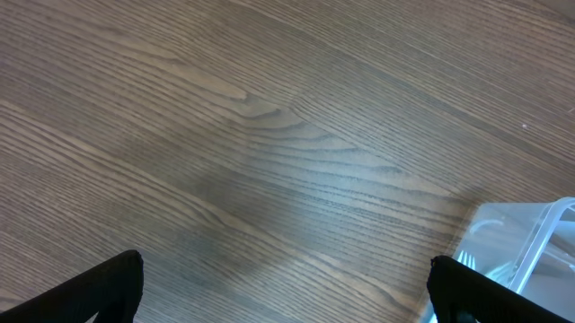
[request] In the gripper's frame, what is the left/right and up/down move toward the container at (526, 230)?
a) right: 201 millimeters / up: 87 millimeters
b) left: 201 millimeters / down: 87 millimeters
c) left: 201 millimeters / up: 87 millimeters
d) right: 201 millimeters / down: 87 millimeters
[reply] d
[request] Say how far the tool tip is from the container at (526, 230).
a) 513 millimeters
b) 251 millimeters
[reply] b
